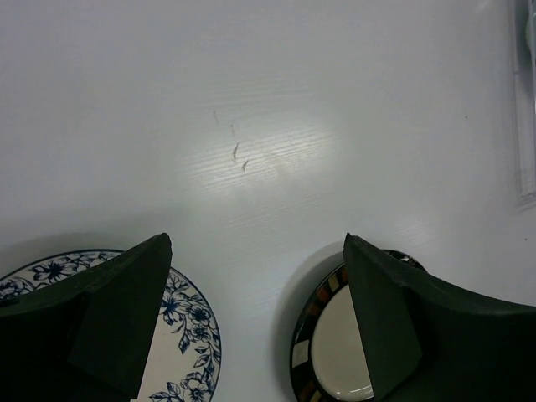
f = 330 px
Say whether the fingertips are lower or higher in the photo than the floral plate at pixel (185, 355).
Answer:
Higher.
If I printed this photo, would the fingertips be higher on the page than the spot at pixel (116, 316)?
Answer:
Yes.
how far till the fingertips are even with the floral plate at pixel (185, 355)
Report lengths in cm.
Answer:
0.8 cm.
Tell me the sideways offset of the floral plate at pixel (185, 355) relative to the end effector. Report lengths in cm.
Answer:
Left by 7.6 cm.
